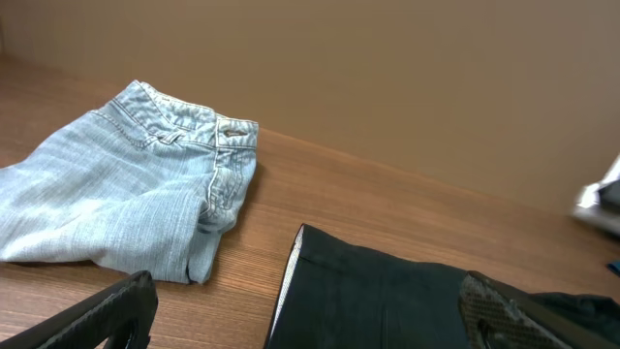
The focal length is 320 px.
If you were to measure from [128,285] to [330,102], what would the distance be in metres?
0.535

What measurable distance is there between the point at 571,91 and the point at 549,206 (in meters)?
0.261

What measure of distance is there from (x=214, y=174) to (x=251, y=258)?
0.326 feet

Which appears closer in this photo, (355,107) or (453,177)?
(355,107)

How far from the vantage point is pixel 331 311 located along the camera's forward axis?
0.289m

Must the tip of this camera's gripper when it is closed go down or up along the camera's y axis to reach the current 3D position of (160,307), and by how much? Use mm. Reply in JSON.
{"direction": "down", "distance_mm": 73}

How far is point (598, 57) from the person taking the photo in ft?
1.715

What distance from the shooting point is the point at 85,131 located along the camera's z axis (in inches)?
13.62

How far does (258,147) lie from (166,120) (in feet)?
0.531

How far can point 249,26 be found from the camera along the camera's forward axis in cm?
52.2

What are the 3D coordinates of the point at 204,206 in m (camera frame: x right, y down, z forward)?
(-0.097, 0.029, 0.289)

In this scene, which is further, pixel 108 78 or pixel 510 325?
pixel 108 78

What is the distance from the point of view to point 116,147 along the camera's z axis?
358mm

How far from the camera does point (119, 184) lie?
1.070 feet

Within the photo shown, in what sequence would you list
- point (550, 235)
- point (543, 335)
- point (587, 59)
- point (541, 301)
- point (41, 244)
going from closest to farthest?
point (543, 335) < point (41, 244) < point (541, 301) < point (587, 59) < point (550, 235)

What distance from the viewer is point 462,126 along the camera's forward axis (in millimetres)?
596

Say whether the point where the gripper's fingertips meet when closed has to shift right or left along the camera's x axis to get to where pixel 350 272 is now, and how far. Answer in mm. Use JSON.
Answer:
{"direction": "right", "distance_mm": 43}

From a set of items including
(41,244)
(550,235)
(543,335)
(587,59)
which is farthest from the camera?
(550,235)

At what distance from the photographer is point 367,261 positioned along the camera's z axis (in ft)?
1.166

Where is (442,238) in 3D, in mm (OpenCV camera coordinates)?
(197, 95, 469)

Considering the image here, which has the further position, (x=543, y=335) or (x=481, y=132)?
(x=481, y=132)

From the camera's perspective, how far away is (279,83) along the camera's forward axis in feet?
1.871

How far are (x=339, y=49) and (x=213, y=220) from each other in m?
0.374

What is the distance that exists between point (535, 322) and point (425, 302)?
0.302 m

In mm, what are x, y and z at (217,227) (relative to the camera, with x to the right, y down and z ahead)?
(-91, 51, 306)

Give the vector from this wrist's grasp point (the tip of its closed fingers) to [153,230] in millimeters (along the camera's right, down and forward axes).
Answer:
(-125, 10, 156)

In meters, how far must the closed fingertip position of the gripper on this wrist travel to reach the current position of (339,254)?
0.260
